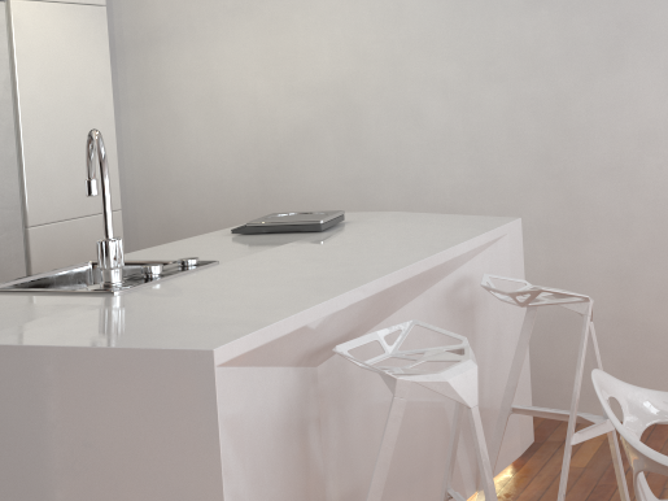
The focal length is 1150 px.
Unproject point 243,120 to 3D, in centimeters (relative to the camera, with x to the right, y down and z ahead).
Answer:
(-41, -59, 514)

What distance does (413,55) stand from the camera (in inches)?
187

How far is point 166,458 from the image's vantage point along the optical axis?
2.29m

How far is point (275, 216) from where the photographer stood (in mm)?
4067

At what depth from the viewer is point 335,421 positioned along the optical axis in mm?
2989

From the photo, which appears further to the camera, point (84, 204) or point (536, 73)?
point (84, 204)

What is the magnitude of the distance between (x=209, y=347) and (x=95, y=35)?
3062 mm

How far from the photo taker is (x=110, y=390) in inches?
90.0

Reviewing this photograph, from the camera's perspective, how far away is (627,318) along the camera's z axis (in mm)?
4538

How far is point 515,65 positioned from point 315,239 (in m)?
1.40

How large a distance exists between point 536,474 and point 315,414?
144 cm

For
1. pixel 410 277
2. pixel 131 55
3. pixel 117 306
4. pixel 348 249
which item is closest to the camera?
pixel 117 306

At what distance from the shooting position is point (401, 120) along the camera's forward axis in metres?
4.82

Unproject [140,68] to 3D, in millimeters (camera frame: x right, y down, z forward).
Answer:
(-905, -853, 5337)

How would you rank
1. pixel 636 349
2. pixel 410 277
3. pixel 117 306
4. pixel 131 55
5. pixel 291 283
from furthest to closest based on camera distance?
pixel 131 55
pixel 636 349
pixel 410 277
pixel 291 283
pixel 117 306

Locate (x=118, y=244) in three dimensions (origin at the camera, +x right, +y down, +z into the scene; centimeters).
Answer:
(-53, -2, 286)

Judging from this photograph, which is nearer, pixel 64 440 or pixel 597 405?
pixel 64 440

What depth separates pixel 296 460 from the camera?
2.73 m

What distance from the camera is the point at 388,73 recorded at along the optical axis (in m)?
4.81

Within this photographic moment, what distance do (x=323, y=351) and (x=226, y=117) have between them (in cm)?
250

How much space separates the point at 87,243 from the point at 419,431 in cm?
211

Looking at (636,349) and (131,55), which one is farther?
(131,55)

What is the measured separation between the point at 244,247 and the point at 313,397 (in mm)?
816
